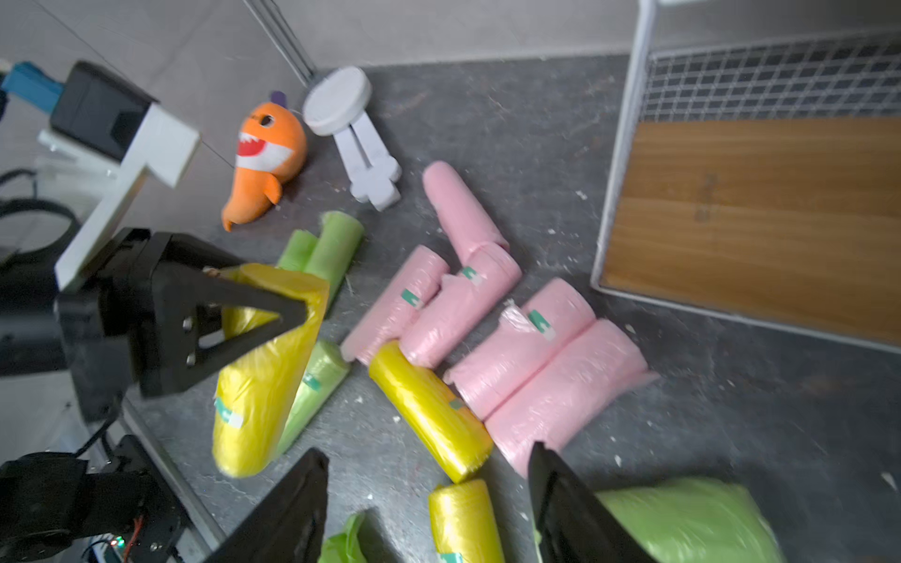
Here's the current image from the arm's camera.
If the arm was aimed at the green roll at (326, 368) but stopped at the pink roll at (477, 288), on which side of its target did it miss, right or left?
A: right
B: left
A
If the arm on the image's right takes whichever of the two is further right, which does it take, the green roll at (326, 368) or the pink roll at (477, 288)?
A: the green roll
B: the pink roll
B
